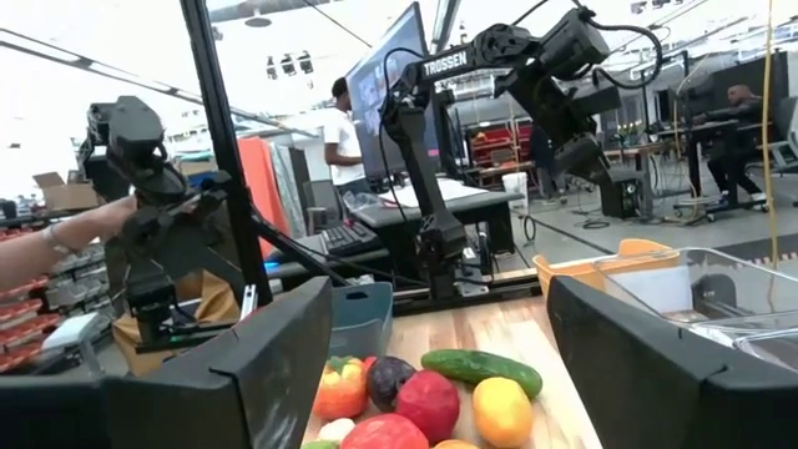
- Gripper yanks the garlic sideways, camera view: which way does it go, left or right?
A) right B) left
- A)
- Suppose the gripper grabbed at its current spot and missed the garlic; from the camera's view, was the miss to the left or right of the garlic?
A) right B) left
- A)
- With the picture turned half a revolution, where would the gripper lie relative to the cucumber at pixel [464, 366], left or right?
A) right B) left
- A)
